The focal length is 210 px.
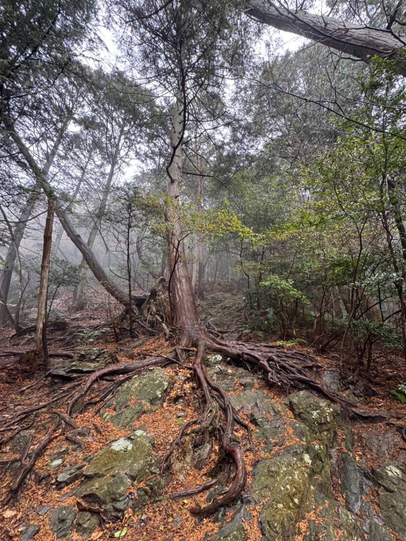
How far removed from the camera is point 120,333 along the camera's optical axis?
7120mm

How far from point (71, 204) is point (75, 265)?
5.24 meters

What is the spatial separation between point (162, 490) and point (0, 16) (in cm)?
840

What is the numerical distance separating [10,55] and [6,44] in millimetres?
177

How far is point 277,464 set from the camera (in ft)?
8.93

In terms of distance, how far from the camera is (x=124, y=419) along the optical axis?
11.2 feet

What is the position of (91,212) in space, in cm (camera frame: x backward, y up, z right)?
(-982, 265, -517)

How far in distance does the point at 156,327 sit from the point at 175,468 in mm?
4791

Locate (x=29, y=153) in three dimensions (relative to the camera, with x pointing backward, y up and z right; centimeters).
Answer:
(-591, 320, -478)

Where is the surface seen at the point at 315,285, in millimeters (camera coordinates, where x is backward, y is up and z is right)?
(-7634, -588, 4206)

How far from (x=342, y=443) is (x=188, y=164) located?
1485cm

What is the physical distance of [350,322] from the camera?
468 cm

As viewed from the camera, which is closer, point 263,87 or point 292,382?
point 292,382

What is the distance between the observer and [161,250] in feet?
42.8

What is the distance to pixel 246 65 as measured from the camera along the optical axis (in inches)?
299

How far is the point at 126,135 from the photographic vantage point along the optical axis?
11.6 metres

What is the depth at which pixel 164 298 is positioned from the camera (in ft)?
25.6

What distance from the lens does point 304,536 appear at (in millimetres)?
2121

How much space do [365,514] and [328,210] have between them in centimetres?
499

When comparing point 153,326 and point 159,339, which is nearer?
point 159,339

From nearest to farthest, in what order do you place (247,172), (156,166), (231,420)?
1. (231,420)
2. (247,172)
3. (156,166)

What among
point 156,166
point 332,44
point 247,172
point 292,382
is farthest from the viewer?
point 156,166

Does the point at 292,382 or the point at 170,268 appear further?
the point at 170,268
